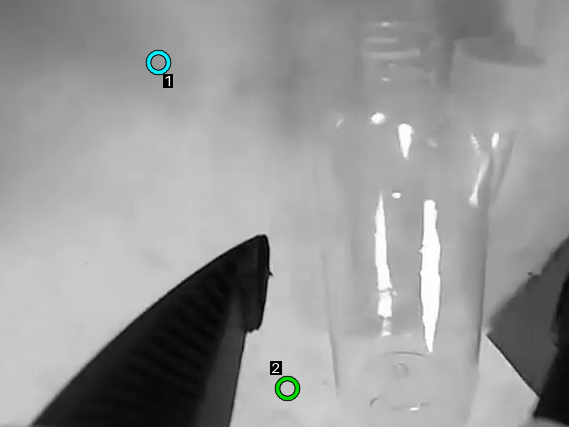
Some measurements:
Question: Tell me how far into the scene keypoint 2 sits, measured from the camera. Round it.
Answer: 8 in

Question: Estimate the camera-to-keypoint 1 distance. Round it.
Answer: 6 in

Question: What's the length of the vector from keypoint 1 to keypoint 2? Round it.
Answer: 5 in

